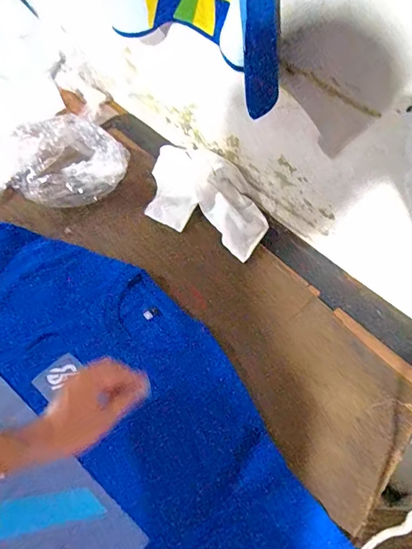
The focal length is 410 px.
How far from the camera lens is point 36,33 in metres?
0.909

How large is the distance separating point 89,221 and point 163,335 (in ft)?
0.837

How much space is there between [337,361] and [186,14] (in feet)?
1.853

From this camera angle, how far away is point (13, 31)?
928 mm

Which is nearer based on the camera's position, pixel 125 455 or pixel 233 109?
pixel 125 455

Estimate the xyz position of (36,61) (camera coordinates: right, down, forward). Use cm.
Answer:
(-38.2, -47.9, 91.8)

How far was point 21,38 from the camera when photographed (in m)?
0.937

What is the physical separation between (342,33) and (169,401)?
0.523 m

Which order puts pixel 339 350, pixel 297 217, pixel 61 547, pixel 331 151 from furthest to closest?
1. pixel 297 217
2. pixel 339 350
3. pixel 331 151
4. pixel 61 547

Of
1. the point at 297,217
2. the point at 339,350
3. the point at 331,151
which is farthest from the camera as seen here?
the point at 297,217

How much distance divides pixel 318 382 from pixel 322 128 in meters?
0.372

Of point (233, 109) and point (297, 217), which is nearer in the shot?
point (233, 109)

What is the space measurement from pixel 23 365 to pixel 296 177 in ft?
1.671

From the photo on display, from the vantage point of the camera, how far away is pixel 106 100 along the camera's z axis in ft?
2.912

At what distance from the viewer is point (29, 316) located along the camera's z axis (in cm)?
63.1

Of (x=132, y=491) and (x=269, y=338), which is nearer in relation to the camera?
(x=132, y=491)

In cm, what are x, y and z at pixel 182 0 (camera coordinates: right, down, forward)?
(-3.4, -38.8, 57.9)

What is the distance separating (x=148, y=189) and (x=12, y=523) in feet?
1.814

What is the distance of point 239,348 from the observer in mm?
642

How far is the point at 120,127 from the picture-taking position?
87.3 centimetres

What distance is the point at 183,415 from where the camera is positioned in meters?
0.582

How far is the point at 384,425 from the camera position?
0.586 metres

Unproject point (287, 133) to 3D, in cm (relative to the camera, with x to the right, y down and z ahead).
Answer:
(12.5, -21.7, 62.6)
